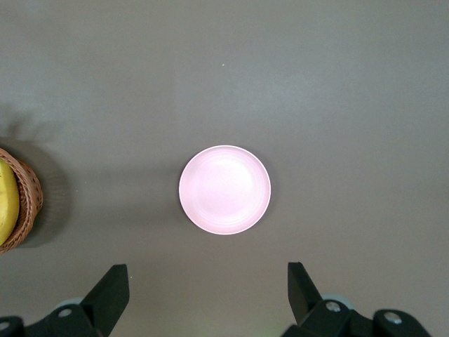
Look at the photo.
- the pink plate breadth (millimeters): 200
- Euclidean distance the pink plate near (x=224, y=190) to the basket near (x=28, y=196) (millimeters): 398
